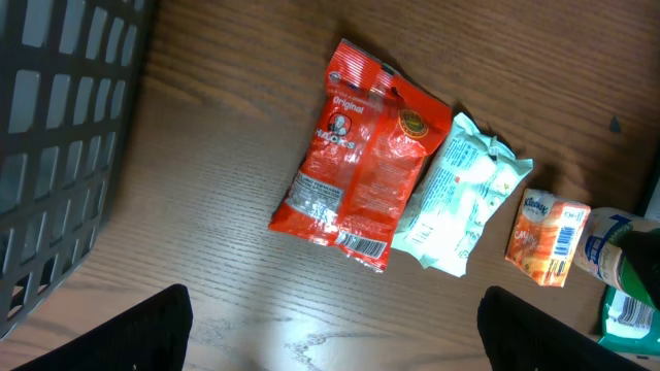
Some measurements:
Which edge of the photo, right or left, is the pale pouch farther from? left
A stop to keep the pale pouch from being dragged toward the gripper should go on which side of the pale pouch, left or right, in the camera's view? left
